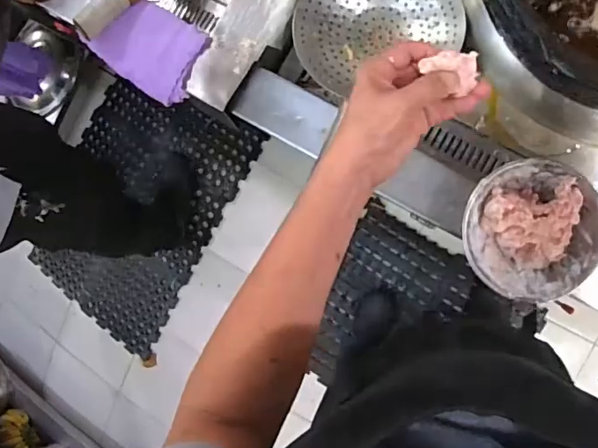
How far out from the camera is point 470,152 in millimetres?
735

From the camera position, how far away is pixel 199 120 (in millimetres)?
1508

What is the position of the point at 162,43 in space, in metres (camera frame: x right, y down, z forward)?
(-0.210, -0.257, 0.752)

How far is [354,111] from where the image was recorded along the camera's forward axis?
1.465 feet

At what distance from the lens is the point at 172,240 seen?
59.57 inches

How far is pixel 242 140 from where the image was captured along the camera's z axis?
151.6 cm

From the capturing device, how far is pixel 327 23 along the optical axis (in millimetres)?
746

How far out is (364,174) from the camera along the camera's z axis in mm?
449

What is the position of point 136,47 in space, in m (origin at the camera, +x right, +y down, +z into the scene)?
(-0.255, -0.257, 0.763)

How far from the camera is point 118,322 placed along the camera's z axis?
5.160 ft

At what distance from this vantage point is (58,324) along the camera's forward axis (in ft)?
5.293
